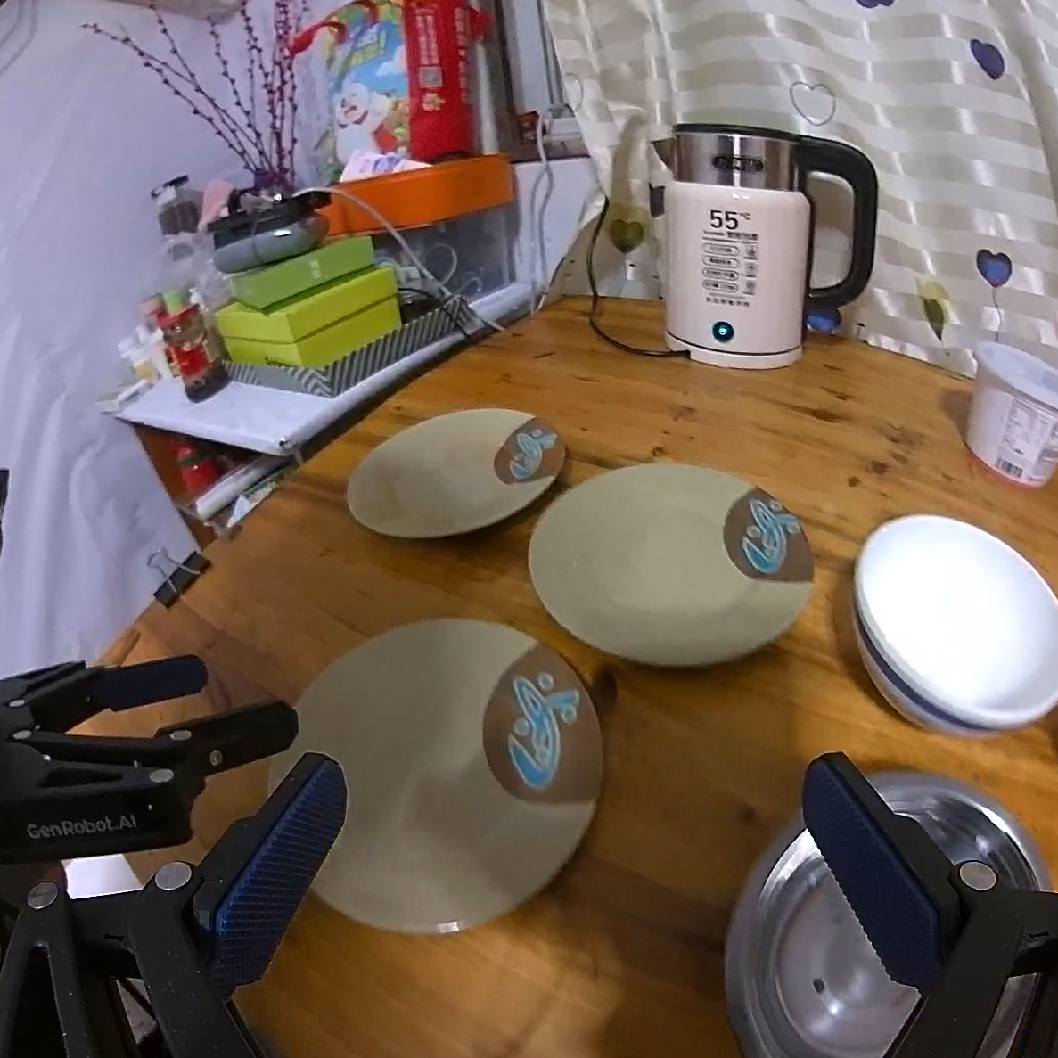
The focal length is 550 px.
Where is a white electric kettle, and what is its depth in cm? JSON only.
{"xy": [737, 289], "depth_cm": 41.7}
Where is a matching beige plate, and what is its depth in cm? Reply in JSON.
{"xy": [464, 735], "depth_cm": 23.5}
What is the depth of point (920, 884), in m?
0.061
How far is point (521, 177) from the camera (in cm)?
62.3
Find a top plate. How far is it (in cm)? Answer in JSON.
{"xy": [455, 474], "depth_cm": 36.8}
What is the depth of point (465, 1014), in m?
0.156
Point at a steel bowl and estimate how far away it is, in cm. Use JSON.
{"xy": [816, 1009], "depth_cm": 13.9}
